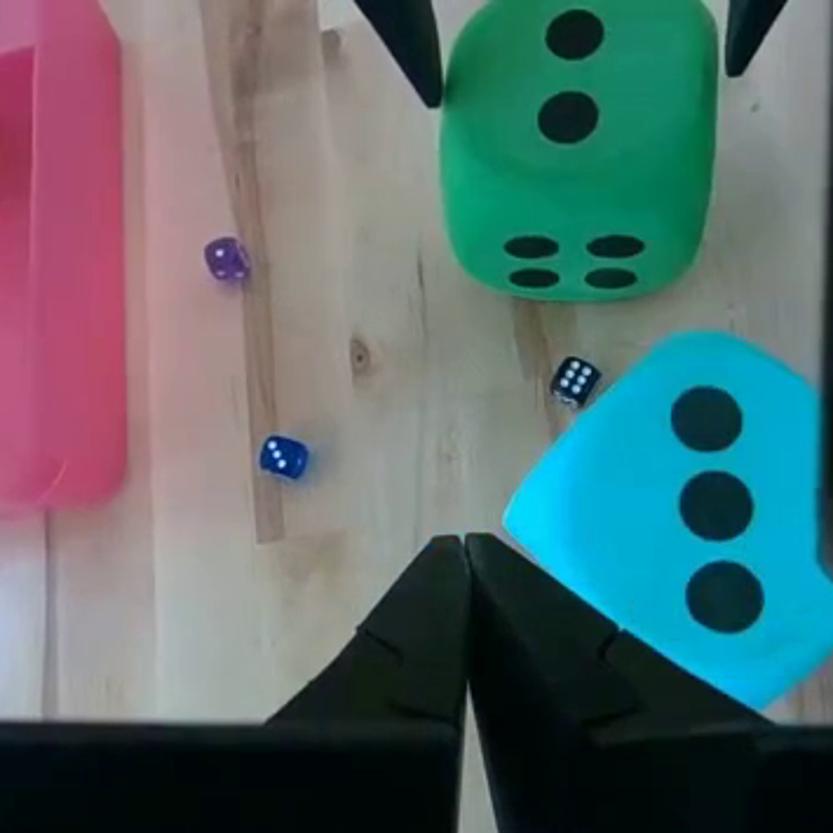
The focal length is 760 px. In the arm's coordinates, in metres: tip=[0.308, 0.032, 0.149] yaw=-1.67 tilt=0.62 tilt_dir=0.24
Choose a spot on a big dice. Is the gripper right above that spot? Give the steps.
Big dice: at (662, 505)
Spot straight below the gripper: (538, 590)
Offset right in the picture ~ 0.035 m
Offset up in the picture ~ 0.018 m
Picture right, in the arm's axes = (cos(yaw), sin(yaw)) = (cos(-1.67), sin(-1.67)) = (-0.099, -0.995)
Picture up, in the arm's axes = (-sin(yaw), cos(yaw)) = (0.995, -0.099)
Move = offset right * picture right + offset up * picture up = 0.035 * (-0.099, -0.995) + 0.018 * (0.995, -0.099) = (0.014, -0.037) m
Goal = tip + move = (0.308, 0.032) + (0.014, -0.037) = (0.322, -0.005) m
Distance to move = sqrt(0.014**2 + (-0.037)**2) = 0.040 m
Lined up (within 0.02 m)? 0.040 >= 0.02, so no
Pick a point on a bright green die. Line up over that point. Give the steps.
Bright green die: at (580, 109)
Spot straight below the gripper: (538, 590)
Offset right in the picture ~ 0.023 m
Offset up in the picture ~ 0.131 m
Picture right, in the arm's axes = (cos(yaw), sin(yaw)) = (cos(-1.67), sin(-1.67)) = (-0.099, -0.995)
Picture up, in the arm's axes = (-sin(yaw), cos(yaw)) = (0.995, -0.099)
Move = offset right * picture right + offset up * picture up = 0.023 * (-0.099, -0.995) + 0.131 * (0.995, -0.099) = (0.128, -0.036) m
Goal = tip + move = (0.308, 0.032) + (0.128, -0.036) = (0.436, -0.004) m
Distance to move = sqrt(0.128**2 + (-0.036)**2) = 0.133 m
Already lined up (within 0.02 m)? 0.133 >= 0.02, so no
